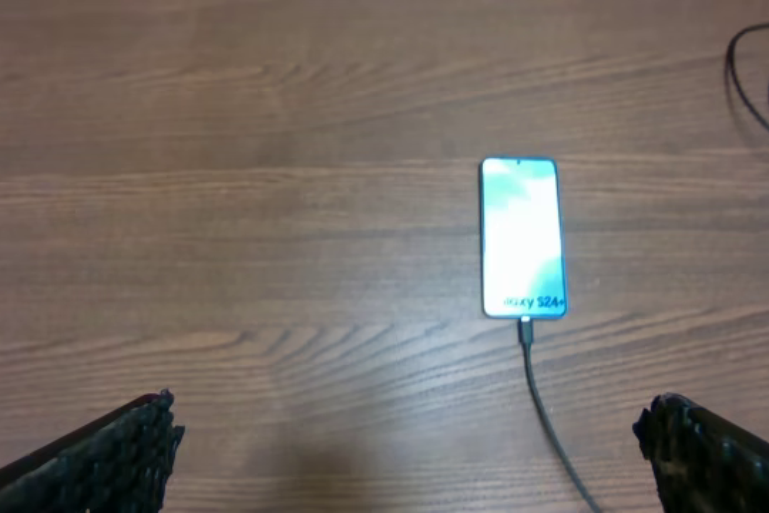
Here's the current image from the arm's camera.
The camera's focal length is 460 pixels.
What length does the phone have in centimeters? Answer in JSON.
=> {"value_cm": 16}
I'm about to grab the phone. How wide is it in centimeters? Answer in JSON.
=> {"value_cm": 8}
